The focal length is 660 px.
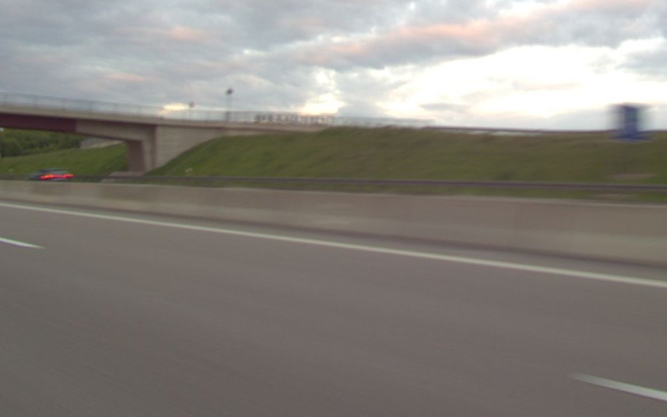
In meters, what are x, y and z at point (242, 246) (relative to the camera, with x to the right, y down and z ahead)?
(-1.63, 0.66, 12.71)

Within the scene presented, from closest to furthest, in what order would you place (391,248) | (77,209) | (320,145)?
1. (391,248)
2. (77,209)
3. (320,145)

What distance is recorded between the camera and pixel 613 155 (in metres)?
34.3

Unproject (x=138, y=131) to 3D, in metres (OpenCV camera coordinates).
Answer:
(-20.22, -8.03, 73.60)

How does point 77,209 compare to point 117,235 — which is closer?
point 117,235

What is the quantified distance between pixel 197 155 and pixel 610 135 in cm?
4659

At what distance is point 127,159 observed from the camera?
275 feet

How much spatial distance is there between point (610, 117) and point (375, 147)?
2305cm

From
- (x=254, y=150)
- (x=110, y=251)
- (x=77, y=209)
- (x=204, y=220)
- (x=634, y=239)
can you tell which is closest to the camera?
(x=634, y=239)

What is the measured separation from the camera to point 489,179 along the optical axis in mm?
38320

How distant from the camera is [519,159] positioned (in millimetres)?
38726

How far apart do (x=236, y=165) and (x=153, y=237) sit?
49018 mm

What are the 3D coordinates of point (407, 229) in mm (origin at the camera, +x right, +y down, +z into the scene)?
(1407, 388, 12523)

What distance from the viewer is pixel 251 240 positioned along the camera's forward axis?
1353 centimetres

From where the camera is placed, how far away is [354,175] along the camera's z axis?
159ft

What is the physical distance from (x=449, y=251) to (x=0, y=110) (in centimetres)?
6239

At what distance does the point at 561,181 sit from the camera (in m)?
34.5

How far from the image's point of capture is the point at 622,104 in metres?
30.0

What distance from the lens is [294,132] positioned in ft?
212

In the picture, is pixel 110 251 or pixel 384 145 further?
pixel 384 145

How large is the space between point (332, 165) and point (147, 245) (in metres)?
39.3

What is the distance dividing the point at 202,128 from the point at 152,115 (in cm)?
516
